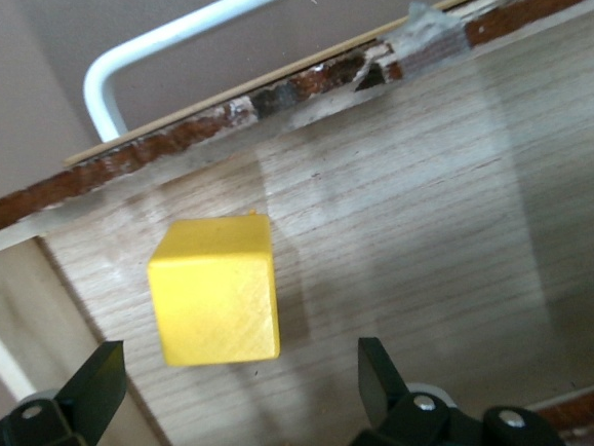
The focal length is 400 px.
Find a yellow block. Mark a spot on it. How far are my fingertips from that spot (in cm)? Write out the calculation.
Where the fingertips would meet: at (242, 345), depth ≈ 16.4 cm
Yellow block: at (209, 270), depth ≈ 15.4 cm
Forward = object depth − fingertip depth = 15.4 − 16.4 = -1.0 cm
Right of the fingertips ≈ -1.2 cm
Down from the fingertips ≈ -3.3 cm
Distance = √(forward² + right² + down²) = √((-1.0)² + (-1.2)² + (-3.3)²) = 3.7 cm
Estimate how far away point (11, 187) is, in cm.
30.1
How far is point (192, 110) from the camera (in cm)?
14.3
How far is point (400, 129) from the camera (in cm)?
18.9
